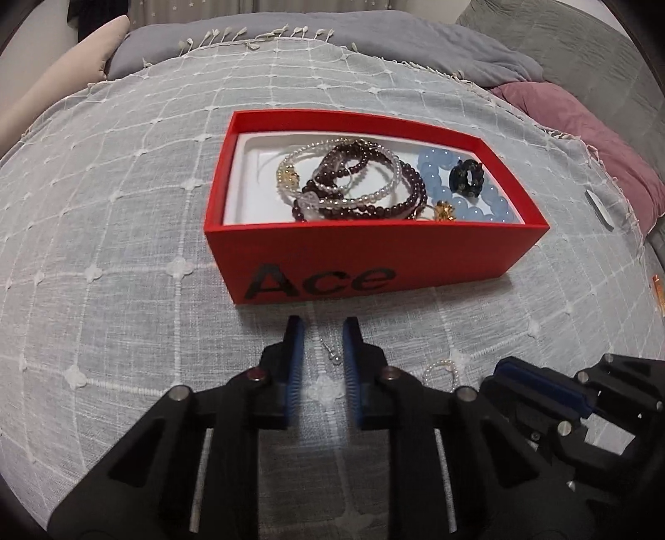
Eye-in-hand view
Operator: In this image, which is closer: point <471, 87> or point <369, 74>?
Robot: point <369, 74>
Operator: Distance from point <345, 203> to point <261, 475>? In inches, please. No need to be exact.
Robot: 5 inches
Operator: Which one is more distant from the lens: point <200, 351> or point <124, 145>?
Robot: point <124, 145>
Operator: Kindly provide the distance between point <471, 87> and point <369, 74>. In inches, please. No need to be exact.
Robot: 14 inches
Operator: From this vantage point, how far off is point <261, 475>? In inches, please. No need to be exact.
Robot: 3 inches
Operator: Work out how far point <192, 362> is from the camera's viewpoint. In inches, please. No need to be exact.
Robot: 4 inches
